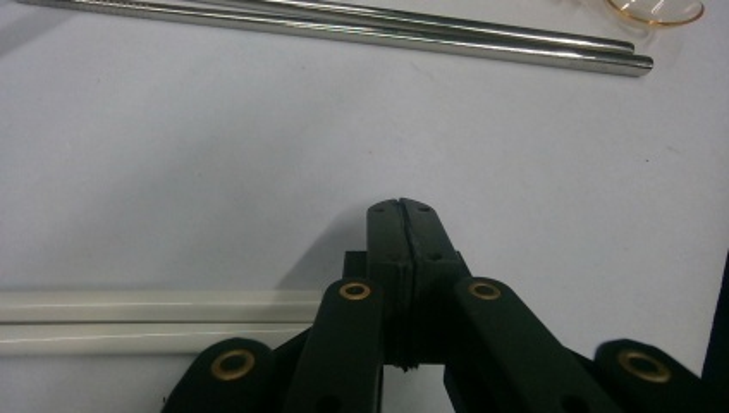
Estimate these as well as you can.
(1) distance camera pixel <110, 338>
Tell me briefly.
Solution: The depth is 9.3 cm.
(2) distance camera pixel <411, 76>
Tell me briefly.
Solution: The depth is 14.1 cm.
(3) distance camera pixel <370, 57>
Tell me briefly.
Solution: The depth is 14.0 cm.
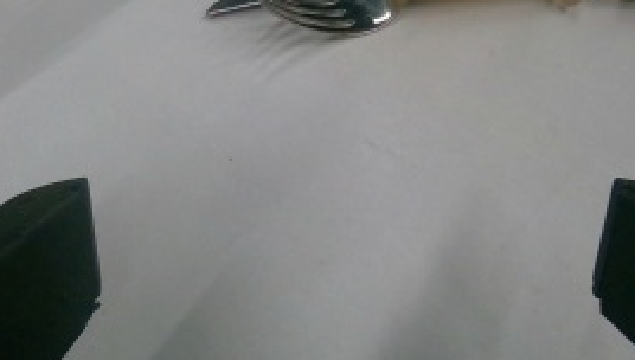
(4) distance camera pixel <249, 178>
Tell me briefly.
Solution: The depth is 14.5 cm.
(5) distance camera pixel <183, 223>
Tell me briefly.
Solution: The depth is 13.4 cm.
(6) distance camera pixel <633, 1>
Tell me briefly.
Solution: The depth is 21.7 cm.
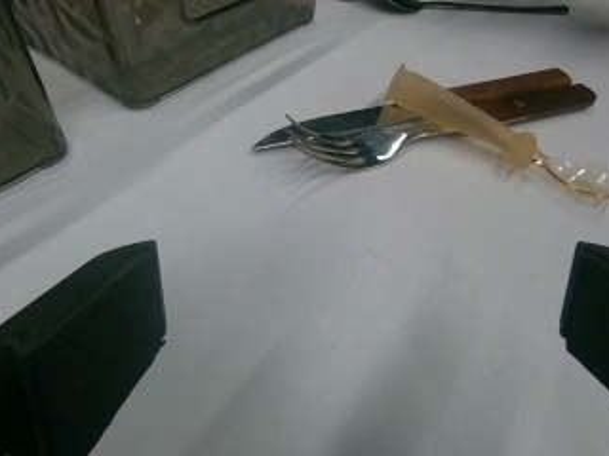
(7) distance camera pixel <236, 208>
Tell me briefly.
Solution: The depth is 17.2 cm.
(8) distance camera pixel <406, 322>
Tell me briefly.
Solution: The depth is 14.5 cm.
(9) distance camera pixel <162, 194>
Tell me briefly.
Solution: The depth is 17.3 cm.
